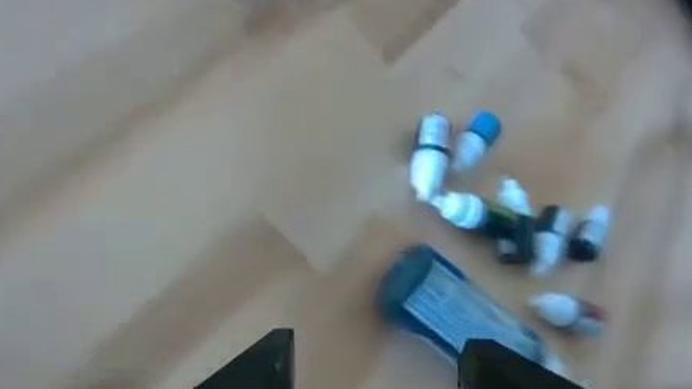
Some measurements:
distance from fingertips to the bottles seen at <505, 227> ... 0.204 meters
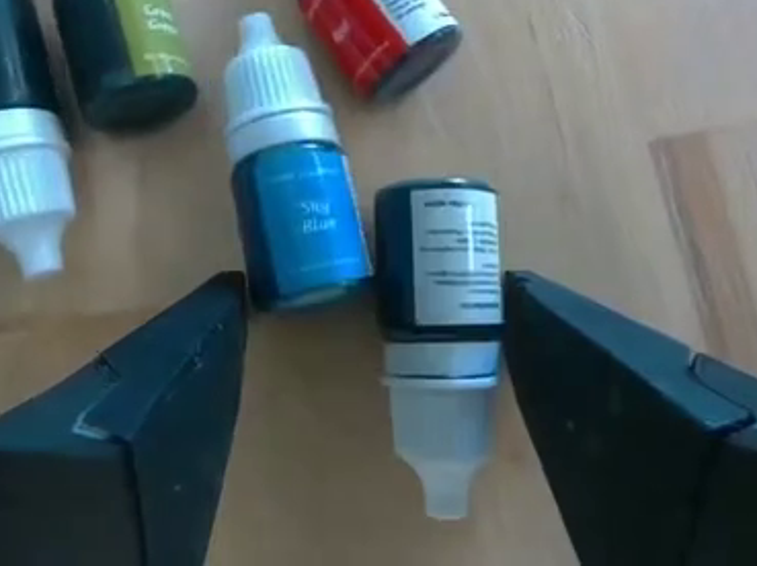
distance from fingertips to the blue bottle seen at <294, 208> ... 0.026 meters
